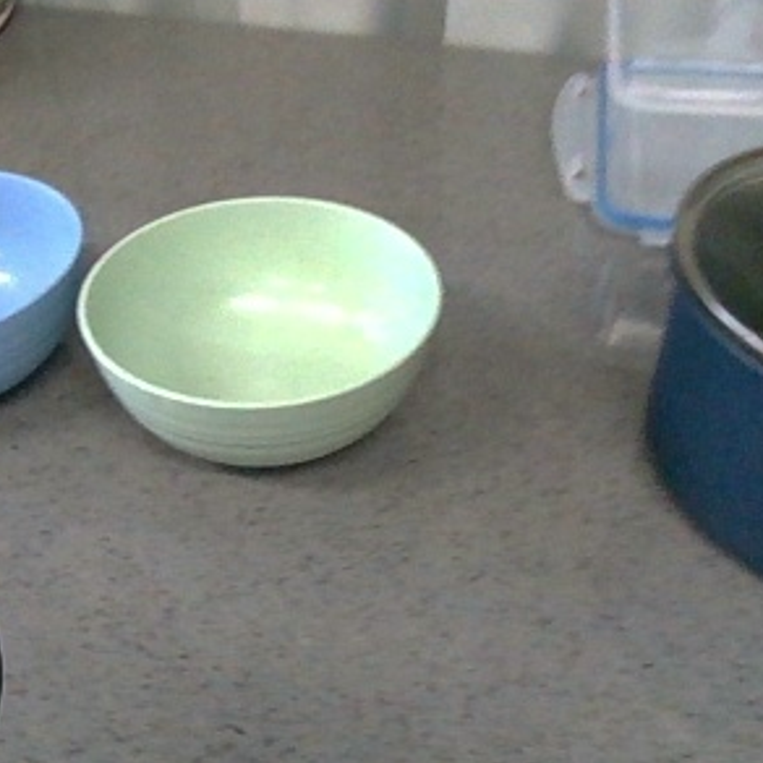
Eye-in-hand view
<question>Estimate the green bowl at (254, 325)'s real width, not how big it looks in the image. Answer in a sentence.</question>
<answer>That'd be about 12.5 cm.</answer>
